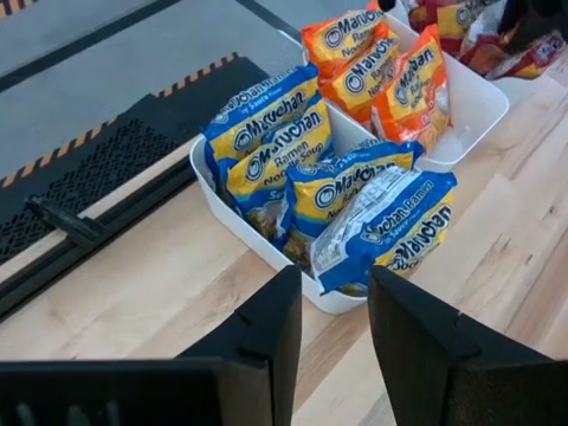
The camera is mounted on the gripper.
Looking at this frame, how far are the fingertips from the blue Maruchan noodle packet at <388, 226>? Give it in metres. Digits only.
0.180
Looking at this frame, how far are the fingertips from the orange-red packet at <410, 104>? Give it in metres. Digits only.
0.312
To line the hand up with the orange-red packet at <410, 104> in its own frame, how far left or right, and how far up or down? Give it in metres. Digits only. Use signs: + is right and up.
0.098, 0.030
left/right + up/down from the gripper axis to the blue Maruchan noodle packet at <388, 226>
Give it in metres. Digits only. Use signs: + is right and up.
0.054, -0.047
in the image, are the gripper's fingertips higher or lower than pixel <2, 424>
higher
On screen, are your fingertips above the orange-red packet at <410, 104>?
no
